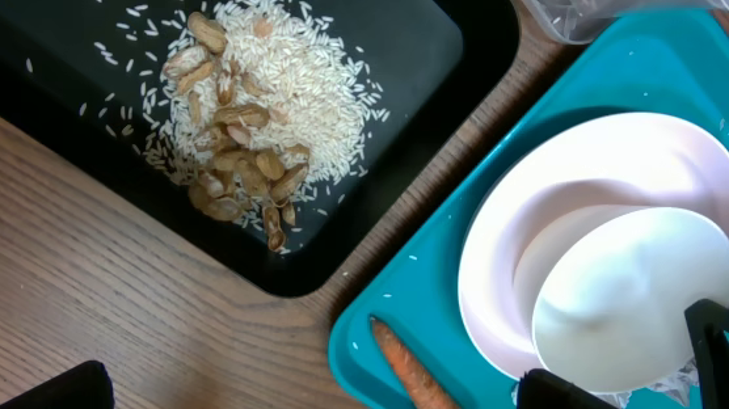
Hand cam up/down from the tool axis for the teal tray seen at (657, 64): Up.
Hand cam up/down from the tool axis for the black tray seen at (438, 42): Up.
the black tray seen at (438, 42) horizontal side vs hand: Right.
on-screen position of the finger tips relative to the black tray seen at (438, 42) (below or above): Below.
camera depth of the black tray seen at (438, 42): 23.2 centimeters.
